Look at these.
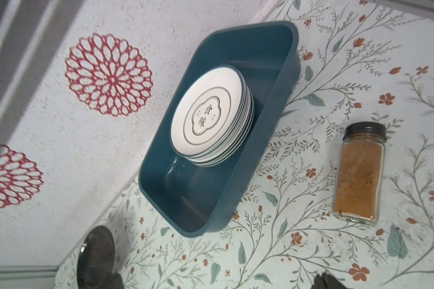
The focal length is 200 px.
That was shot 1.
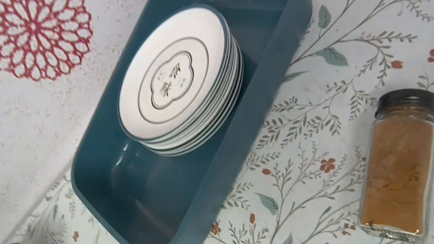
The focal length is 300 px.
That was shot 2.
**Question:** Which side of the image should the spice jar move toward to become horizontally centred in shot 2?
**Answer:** left

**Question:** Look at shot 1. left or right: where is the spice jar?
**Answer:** right

